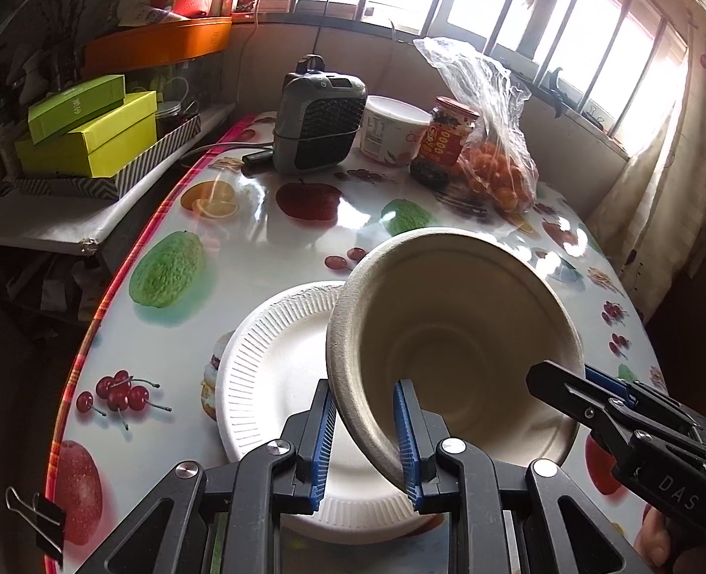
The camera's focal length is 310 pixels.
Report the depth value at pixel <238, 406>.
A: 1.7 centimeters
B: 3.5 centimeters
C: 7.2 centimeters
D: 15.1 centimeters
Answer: D
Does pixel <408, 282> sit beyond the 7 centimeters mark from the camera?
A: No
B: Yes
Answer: B
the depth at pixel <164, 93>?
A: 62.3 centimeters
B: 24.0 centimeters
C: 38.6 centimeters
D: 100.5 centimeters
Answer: C
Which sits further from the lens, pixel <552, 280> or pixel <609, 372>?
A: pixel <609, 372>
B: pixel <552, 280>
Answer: B
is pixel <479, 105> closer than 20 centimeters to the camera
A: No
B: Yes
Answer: A
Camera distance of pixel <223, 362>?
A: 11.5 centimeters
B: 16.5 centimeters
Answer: B
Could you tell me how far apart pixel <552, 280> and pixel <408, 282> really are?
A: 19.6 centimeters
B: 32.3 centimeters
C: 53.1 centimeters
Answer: B
